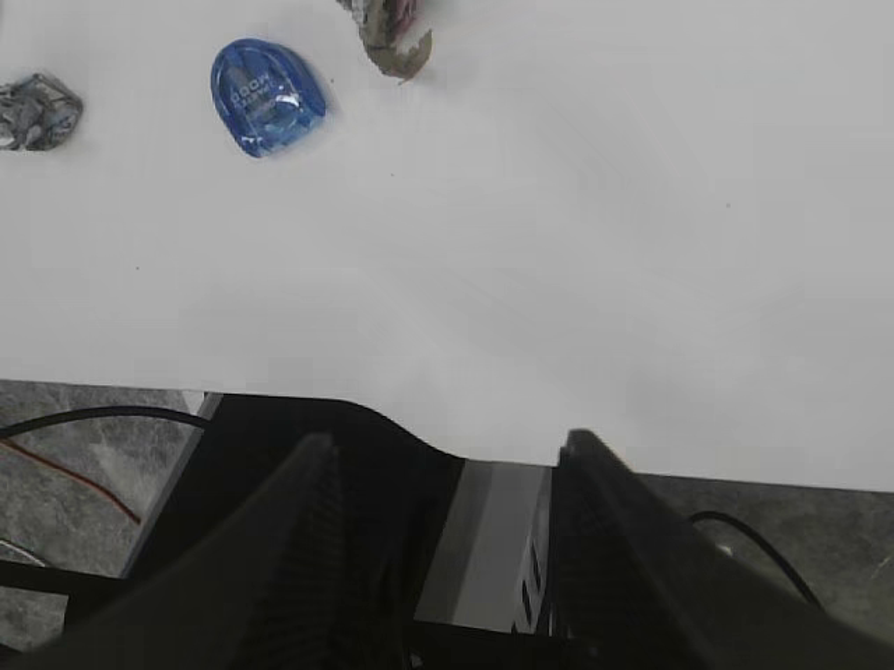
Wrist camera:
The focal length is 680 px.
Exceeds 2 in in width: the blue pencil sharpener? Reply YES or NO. NO
